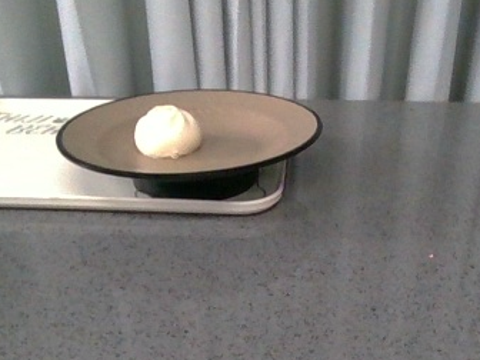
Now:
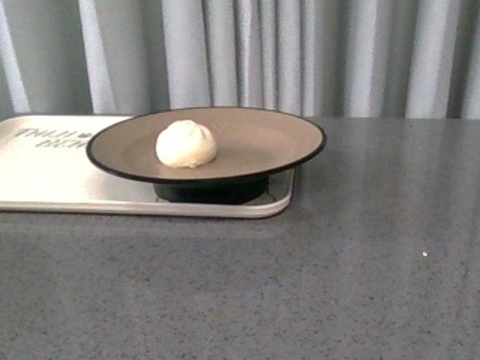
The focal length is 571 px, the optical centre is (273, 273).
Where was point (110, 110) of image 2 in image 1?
[89, 92]
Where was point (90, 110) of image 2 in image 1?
[68, 92]
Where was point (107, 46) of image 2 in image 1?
[84, 24]
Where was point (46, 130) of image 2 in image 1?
[18, 115]
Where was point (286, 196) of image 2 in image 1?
[278, 189]
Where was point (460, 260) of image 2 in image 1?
[470, 263]
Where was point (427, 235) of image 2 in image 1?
[433, 233]
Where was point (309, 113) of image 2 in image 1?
[302, 96]
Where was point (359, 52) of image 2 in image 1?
[356, 30]
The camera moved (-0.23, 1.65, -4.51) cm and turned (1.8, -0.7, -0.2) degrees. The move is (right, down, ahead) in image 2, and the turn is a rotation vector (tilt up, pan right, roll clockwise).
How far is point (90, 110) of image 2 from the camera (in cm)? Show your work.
Same point in image 1: (68, 92)
Lens distortion: small
With the camera's turn undone = (68, 92) rotated by (-1.8, 0.7, 0.2) degrees = (78, 112)
Shift in x = 78 - 90 = -12 px
Pixels from centre = 78 - 273 = -195 px
Depth = (focal length · move right - pixels from centre · move ahead) / shift = (571 · (-0.23) - (-195) · (-4.51)) / (-12) = (-131.33 - 879.45) / (-12) = -1010.78 / (-12) = 84.2 cm
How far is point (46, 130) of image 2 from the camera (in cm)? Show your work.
Same point in image 1: (18, 115)
Lens distortion: small
With the camera's turn undone = (18, 115) rotated by (-1.8, 0.7, 0.2) degrees = (29, 134)
Shift in x = 29 - 46 = -17 px
Pixels from centre = 29 - 273 = -244 px
Depth = (focal length · move right - pixels from centre · move ahead) / shift = (571 · (-0.23) - (-244) · (-4.51)) / (-17) = (-131.33 - 1100.44) / (-17) = -1231.77 / (-17) = 72.5 cm
